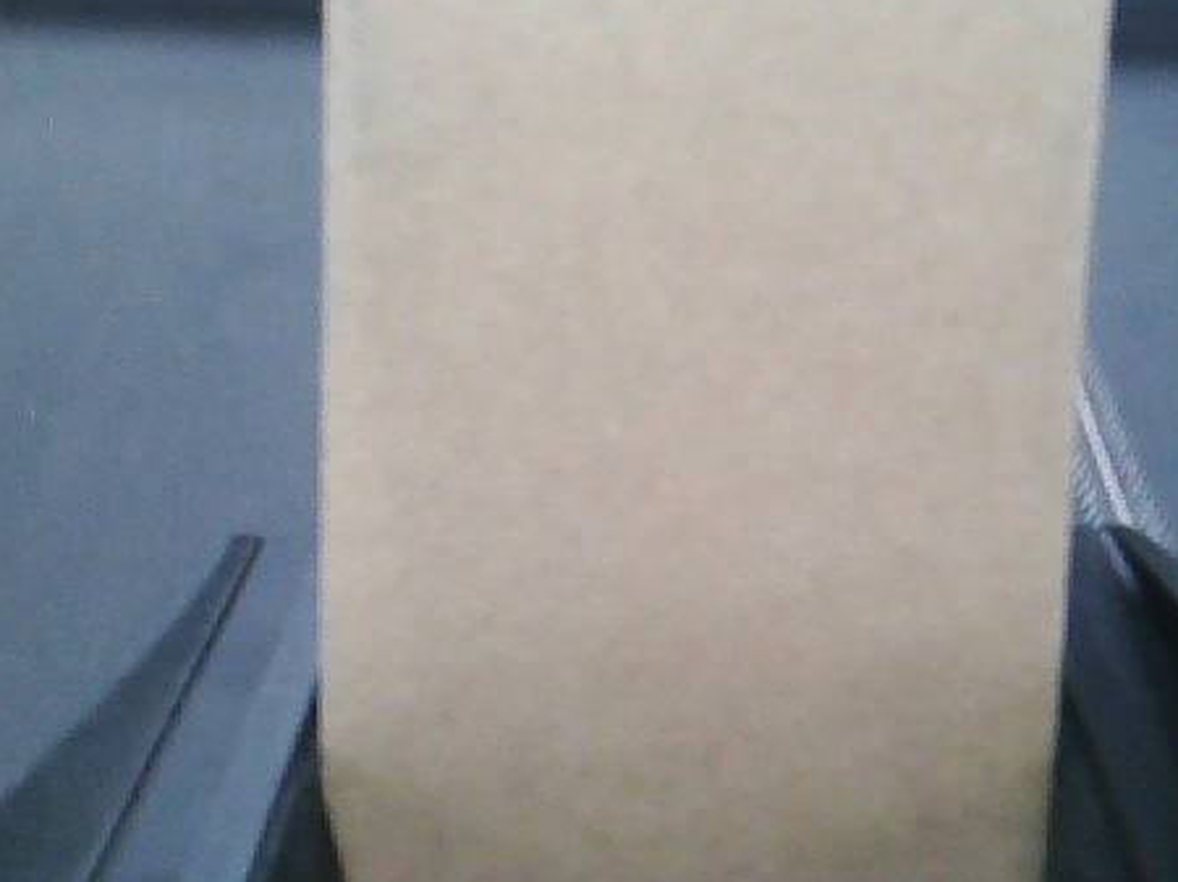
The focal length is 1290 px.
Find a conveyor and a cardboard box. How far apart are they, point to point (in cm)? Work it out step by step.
Conveyor: at (66, 336), depth ~ 58.4 cm
Cardboard box: at (705, 310), depth ~ 8.1 cm
Offset in the image plane ~ 27.2 cm
Depth offset = 58.4 - 8.1 = 50.3 cm
Total distance = sqrt(offset in the image plane**2 + depth offset**2) = sqrt(27.2**2 + 50.3**2) = 57.2 cm
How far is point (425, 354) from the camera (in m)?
0.081
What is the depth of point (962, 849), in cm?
8.5
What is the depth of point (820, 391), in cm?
8.2
